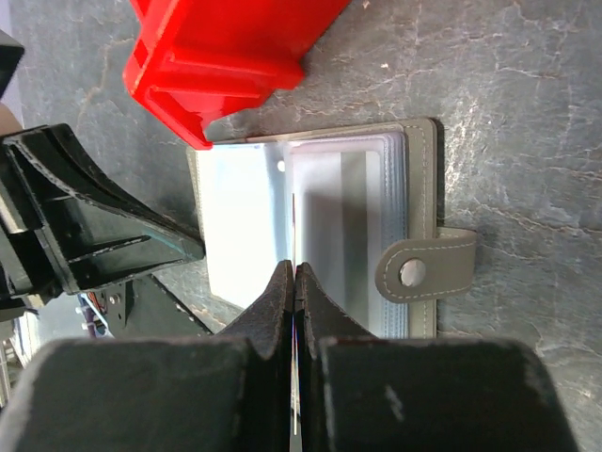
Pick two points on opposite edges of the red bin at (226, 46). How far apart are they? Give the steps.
Actual size ~ 7.6 cm
Edge pixels: (122, 74), (304, 74)
Apparent size = 304 - 122 = 182 px
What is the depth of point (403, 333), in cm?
15.9
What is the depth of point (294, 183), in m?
0.177
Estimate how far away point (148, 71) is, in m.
0.119
